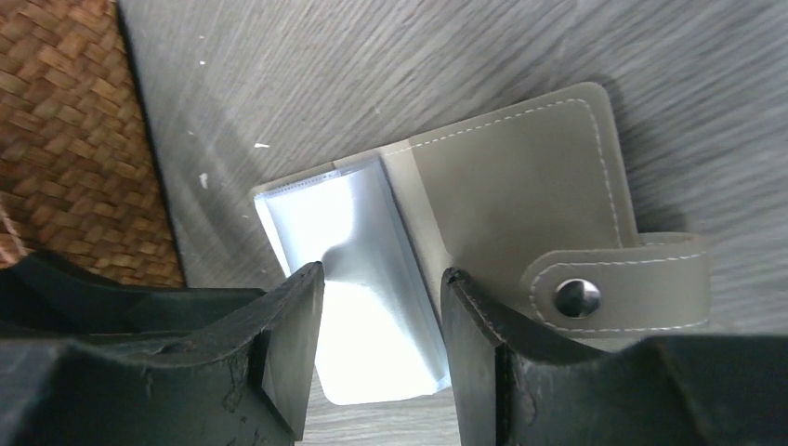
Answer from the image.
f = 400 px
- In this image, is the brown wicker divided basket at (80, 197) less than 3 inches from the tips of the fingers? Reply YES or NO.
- NO
